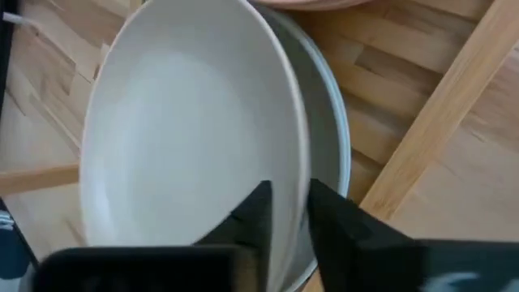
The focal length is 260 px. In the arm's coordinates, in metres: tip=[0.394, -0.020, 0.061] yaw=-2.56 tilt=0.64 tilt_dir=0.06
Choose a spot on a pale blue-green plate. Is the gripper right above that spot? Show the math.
Pale blue-green plate: at (328, 154)
Spot straight below the gripper: (331, 174)
Gap right in the image ≈ -0.002 m
Gap up in the image ≈ 0.012 m
Image right, in the arm's axes = (cos(yaw), sin(yaw)) = (cos(-2.56), sin(-2.56)) = (-0.836, -0.549)
Image up, in the arm's axes = (-sin(yaw), cos(yaw)) = (0.549, -0.836)
Move = gap right × image right + gap up × image up = -0.002 × (-0.836, -0.549) + 0.012 × (0.549, -0.836) = (0.008, -0.009) m
Goal = tip + move = (0.394, -0.020) + (0.008, -0.009) = (0.402, -0.029) m
Length of the move = √(0.008² + (-0.009)²) = 0.012 m
Lined up (within 0.02 m)? 0.012 < 0.02, so yes
